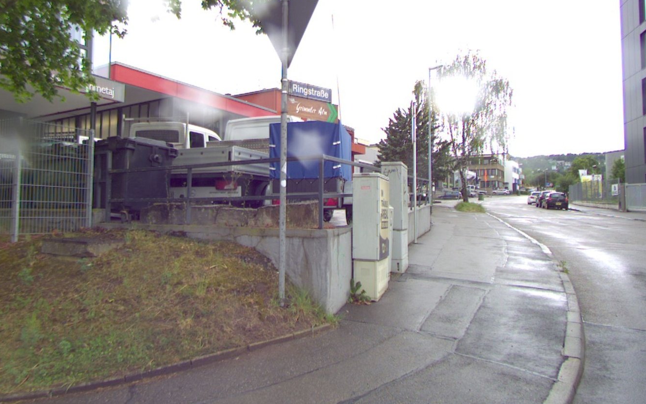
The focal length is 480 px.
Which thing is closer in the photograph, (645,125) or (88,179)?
(88,179)

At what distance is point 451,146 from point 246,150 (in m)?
40.3

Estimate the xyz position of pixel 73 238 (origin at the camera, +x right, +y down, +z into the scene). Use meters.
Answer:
(-3.00, 0.42, 5.52)

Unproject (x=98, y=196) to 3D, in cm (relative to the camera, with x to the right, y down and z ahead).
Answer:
(-326, -8, 668)

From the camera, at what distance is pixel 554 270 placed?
8.14 m

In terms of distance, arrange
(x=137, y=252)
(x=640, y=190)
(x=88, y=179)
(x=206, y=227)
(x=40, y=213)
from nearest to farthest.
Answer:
(x=137, y=252) → (x=206, y=227) → (x=88, y=179) → (x=40, y=213) → (x=640, y=190)

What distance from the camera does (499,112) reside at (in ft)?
139

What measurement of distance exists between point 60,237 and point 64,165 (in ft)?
3.21

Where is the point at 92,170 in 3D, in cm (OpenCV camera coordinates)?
(-328, -43, 654)

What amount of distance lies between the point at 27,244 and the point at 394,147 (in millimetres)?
36904

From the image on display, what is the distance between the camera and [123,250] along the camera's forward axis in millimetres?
5261

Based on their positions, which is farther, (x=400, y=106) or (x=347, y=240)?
(x=400, y=106)

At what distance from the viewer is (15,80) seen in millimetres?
7614

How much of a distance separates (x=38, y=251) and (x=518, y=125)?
42.2m

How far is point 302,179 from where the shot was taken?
7.51m

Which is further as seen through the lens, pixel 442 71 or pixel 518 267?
pixel 442 71

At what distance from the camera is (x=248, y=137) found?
973 centimetres

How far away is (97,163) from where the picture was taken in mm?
6812

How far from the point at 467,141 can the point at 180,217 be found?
3898 centimetres

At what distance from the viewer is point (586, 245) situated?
13.8 meters

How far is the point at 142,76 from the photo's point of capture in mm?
23641

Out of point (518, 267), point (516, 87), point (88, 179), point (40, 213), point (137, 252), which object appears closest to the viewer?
point (137, 252)

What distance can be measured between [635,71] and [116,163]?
54.0 meters
